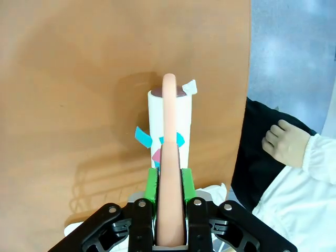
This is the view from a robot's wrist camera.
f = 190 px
Operator: What's the depth of the roll near (184, 118) in this frame?
Robot: 0.182m
Operator: How far off is the handle near (170, 173) from the roll near (184, 118)?
Robot: 0.070m
Operator: Please compute the straight-line distance between point (260, 228) and point (159, 210).
Robot: 0.057m
Operator: Does the handle near (170, 173) appear deeper in the image than point (217, 77)? (Y/N)
Robot: N
Operator: Check which of point (107, 105) and point (260, 228) is farther from the camera.
Robot: Point (107, 105)
Operator: depth of point (26, 169)
Robot: 0.198m
Operator: Tell me the distance from the viewpoint to point (159, 210).
Robot: 0.103m
Operator: Can you see whether point (76, 224) or point (295, 53) is farther from the camera?
Robot: Point (295, 53)
